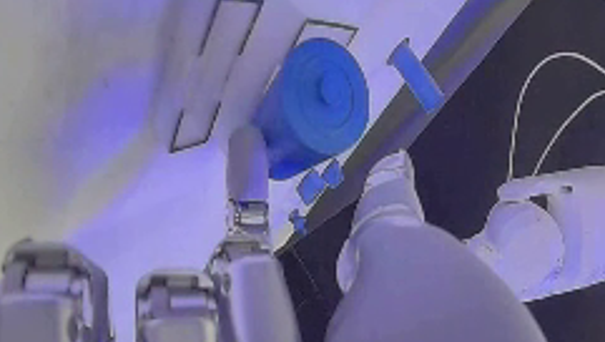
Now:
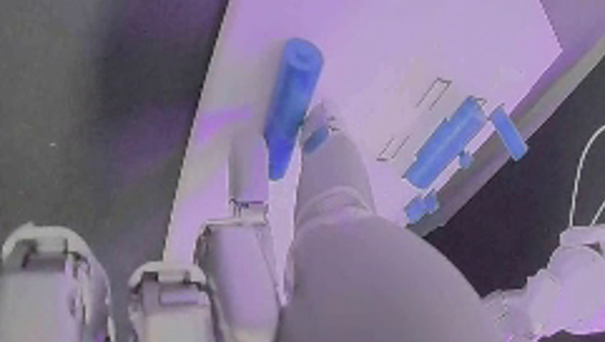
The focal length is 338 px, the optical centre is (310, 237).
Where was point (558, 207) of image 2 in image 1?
[495, 149]
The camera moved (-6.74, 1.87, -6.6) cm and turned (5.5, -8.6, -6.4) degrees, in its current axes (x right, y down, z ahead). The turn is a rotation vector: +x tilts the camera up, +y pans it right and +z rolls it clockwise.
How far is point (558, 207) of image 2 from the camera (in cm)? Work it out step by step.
Same point in image 1: (495, 149)
Lens distortion: too large to triangulate
Depth ≈ 65.4 cm
